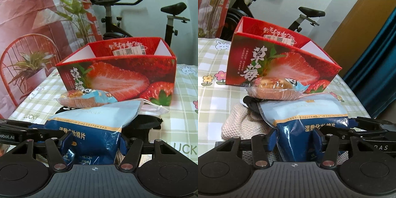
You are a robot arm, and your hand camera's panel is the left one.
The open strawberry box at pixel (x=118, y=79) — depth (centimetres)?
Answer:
Around 25.8 centimetres.
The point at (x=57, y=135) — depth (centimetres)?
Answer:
Around 13.8 centimetres.
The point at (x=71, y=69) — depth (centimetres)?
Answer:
Around 29.0 centimetres.
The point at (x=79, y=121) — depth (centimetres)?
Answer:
Around 13.8 centimetres.
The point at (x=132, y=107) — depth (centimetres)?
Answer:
Around 14.6 centimetres.
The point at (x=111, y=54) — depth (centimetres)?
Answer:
Around 44.8 centimetres.
